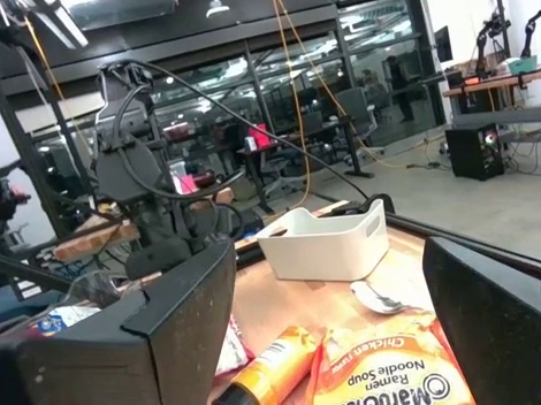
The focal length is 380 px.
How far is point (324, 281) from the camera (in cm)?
58.1
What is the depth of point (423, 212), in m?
3.090
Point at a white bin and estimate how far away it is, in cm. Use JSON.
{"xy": [330, 249], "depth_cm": 54.7}
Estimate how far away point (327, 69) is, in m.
4.803
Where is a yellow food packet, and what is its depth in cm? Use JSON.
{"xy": [385, 365], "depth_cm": 31.8}
